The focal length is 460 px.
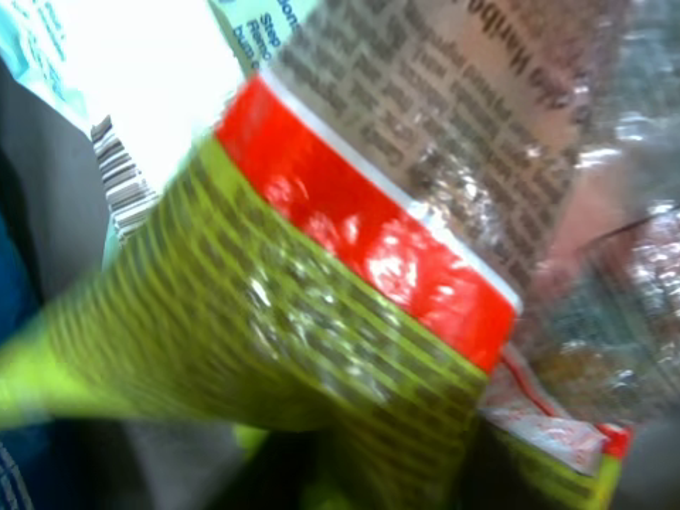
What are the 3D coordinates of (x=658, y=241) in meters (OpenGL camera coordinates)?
(0.072, 0.003, -0.099)

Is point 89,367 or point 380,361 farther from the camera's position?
point 89,367

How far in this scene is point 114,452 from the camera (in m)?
0.131

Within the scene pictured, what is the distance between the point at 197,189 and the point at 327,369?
0.109 ft

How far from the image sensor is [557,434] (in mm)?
97

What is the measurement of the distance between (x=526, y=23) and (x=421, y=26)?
0.65 inches

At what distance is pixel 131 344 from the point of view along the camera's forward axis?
8.3 centimetres

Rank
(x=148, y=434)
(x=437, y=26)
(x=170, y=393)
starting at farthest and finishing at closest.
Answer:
1. (x=148, y=434)
2. (x=170, y=393)
3. (x=437, y=26)

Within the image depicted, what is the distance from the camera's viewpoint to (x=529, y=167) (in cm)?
6.9

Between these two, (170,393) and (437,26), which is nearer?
(437,26)

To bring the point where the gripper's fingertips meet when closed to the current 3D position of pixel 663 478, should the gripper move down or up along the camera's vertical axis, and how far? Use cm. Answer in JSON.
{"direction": "down", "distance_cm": 2.2}

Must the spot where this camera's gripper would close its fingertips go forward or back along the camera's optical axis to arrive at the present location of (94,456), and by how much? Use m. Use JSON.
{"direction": "forward", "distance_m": 0.038}

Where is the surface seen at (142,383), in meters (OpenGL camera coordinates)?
(-0.035, -0.023, -0.085)

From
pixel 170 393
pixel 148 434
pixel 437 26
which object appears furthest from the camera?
pixel 148 434

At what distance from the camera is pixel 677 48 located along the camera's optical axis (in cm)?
9.3

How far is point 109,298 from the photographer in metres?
0.084

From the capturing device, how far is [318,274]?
0.067 metres

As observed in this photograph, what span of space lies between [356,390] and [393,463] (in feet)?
0.044

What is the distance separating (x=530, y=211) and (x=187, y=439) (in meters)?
0.108

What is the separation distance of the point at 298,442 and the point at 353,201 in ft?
0.124

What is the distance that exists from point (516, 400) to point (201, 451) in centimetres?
8.5

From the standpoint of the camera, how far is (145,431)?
129 mm

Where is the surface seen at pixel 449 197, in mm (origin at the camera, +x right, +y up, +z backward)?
(16, 8, -66)

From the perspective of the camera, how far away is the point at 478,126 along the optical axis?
6.6 cm

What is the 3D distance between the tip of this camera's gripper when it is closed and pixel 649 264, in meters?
0.071

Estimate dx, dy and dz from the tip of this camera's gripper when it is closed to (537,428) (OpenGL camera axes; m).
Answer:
(0.037, -0.004, -0.002)
